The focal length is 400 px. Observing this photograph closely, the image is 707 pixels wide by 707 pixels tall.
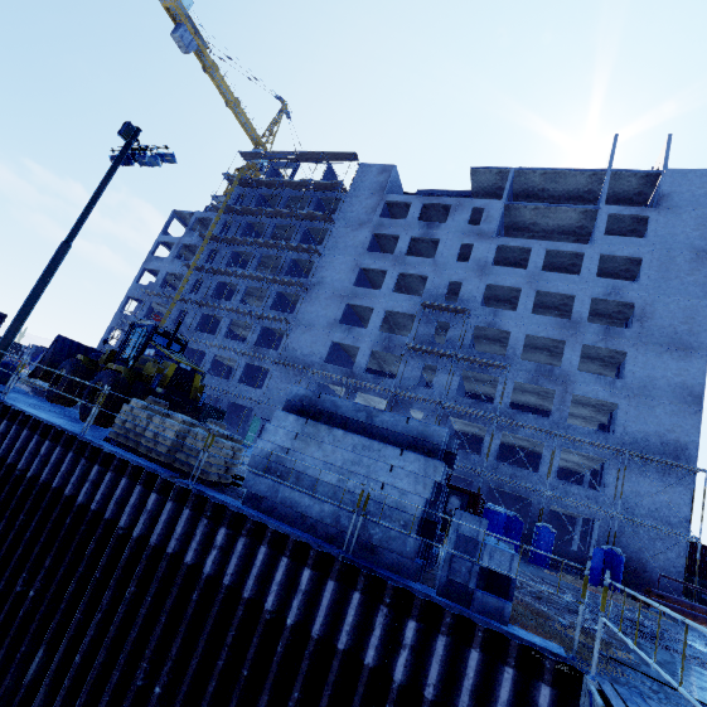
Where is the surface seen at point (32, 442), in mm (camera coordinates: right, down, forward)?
(-8467, 2358, 10727)

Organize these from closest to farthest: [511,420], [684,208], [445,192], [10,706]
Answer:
[10,706], [511,420], [684,208], [445,192]

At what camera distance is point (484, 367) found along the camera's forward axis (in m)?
31.5

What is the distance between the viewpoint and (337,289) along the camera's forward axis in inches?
1539

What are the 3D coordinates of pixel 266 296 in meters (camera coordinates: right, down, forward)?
(-8.92, -5.84, 41.61)

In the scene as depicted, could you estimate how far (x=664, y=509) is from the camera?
978 inches

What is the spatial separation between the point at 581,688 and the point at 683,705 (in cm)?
178

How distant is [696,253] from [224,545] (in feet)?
122

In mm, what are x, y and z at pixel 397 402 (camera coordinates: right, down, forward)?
(3624, 4014, 32924)

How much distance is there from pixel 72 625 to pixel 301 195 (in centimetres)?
4395

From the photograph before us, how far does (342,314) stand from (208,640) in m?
31.8

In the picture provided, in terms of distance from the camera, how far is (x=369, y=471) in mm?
8306

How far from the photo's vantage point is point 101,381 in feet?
45.4

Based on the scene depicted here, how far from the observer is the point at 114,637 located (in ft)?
26.4

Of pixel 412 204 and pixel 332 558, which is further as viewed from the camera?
pixel 412 204

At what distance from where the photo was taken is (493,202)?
37.1 meters

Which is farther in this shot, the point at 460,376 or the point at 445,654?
the point at 460,376

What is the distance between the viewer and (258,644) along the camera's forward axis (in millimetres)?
7133

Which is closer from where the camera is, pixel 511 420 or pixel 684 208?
pixel 511 420

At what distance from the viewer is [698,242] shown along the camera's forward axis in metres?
30.0

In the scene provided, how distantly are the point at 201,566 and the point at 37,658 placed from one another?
400 cm

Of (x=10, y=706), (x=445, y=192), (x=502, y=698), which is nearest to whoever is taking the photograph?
(x=502, y=698)

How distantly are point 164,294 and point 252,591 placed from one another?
42.3m
